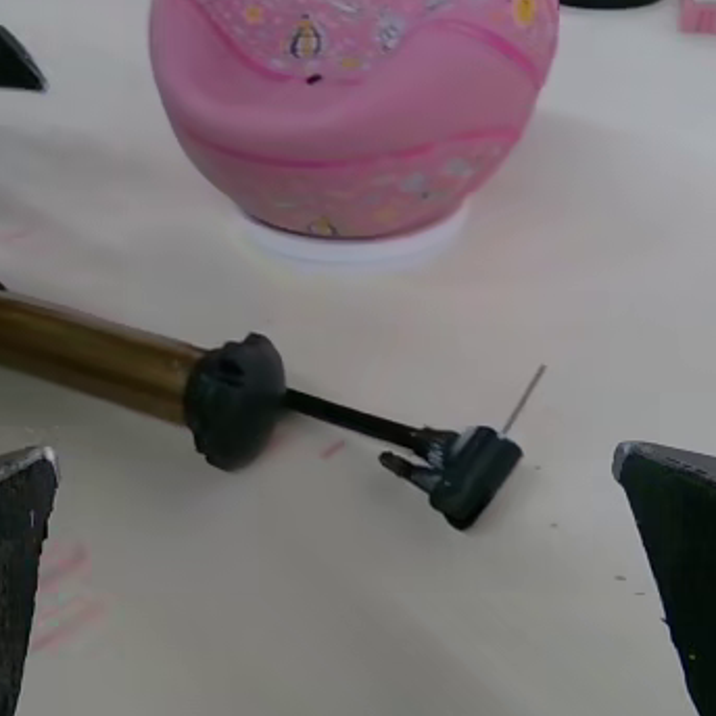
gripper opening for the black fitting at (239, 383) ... 3.3 cm
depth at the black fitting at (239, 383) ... 25.2 cm
